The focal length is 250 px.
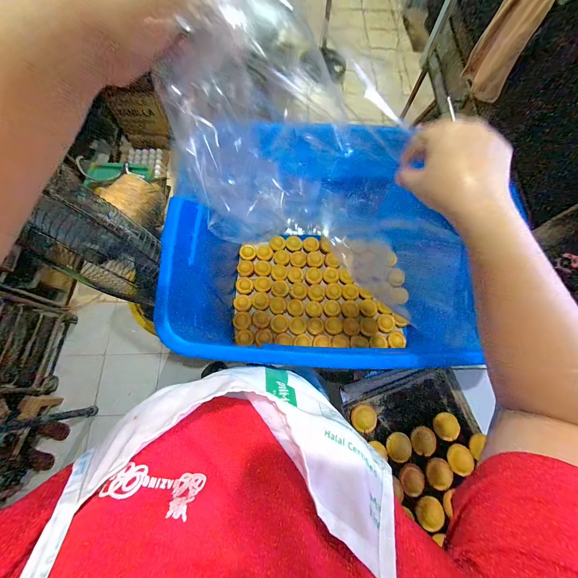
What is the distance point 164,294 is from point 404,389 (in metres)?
0.636

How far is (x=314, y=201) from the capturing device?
91.7 centimetres

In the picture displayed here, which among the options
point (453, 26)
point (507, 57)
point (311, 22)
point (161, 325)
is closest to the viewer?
point (161, 325)

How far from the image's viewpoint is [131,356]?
1328 millimetres

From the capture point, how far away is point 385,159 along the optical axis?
82.5 cm

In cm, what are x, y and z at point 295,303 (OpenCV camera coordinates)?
(2.3, 5.1, 90.0)

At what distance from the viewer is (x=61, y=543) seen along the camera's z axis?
14.8 centimetres

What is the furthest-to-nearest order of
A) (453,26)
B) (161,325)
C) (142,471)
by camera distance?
1. (453,26)
2. (161,325)
3. (142,471)

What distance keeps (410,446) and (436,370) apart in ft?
0.683

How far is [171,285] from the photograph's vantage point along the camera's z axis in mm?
476

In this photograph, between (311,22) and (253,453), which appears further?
(311,22)

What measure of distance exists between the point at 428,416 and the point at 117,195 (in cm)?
91.9

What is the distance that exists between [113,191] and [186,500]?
1.968 ft

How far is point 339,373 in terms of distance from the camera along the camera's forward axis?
0.690 metres

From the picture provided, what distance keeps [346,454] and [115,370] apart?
1.444 metres

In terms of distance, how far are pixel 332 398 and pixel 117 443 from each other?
0.556 m

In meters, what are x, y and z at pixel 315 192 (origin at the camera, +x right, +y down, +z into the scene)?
(0.093, -0.342, 0.886)

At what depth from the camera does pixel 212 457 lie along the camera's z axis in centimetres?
21.6

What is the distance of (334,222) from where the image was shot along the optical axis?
37.55 inches

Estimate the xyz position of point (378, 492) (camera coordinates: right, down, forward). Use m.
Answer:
(0.078, 0.177, 0.218)

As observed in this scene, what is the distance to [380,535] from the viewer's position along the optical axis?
187 millimetres

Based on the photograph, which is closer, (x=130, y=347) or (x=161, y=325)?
(x=161, y=325)

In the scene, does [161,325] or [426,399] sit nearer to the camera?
[161,325]
